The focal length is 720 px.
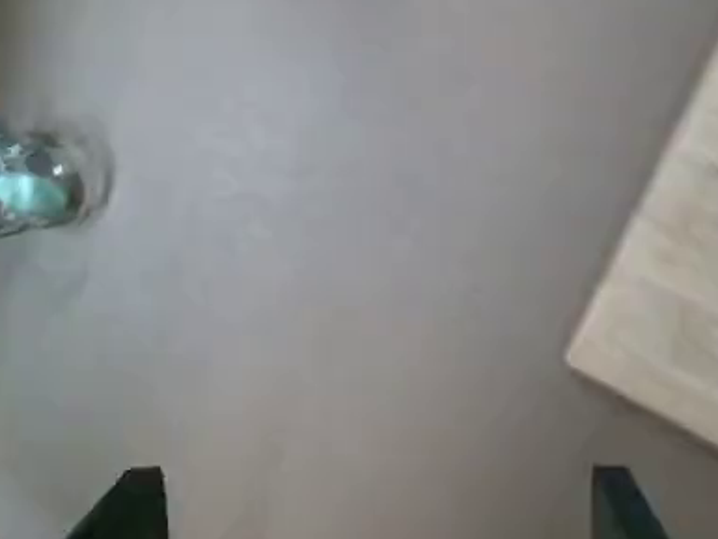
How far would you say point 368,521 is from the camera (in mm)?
571

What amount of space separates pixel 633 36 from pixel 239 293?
34.5cm

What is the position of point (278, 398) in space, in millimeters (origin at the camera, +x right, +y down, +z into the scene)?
(-62, 100, 585)

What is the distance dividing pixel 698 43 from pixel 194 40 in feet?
1.180

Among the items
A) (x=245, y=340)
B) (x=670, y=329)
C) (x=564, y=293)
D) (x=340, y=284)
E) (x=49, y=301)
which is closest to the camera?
(x=670, y=329)

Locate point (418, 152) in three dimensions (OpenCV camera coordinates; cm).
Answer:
(4.1, -8.1, 49.0)

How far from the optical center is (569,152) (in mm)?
445

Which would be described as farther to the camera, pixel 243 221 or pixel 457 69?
pixel 243 221

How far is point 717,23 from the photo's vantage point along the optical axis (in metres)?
0.392

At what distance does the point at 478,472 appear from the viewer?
1.709 ft

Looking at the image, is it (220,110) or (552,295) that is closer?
(552,295)

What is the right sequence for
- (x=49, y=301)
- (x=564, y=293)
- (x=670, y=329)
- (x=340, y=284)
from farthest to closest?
(x=49, y=301) → (x=340, y=284) → (x=564, y=293) → (x=670, y=329)

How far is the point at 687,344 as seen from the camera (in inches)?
16.76

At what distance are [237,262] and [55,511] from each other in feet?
1.114

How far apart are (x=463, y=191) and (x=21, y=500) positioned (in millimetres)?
549

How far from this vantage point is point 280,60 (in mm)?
522

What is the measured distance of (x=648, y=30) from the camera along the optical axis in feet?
1.344

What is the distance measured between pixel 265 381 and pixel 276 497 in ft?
0.321

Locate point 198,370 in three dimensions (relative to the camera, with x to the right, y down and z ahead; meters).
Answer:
(-0.130, 0.082, 0.614)

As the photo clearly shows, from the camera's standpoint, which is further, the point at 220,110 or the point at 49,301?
the point at 49,301

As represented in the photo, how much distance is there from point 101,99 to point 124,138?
38 millimetres

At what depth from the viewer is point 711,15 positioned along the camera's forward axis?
0.393 m

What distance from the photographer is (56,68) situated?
616 mm
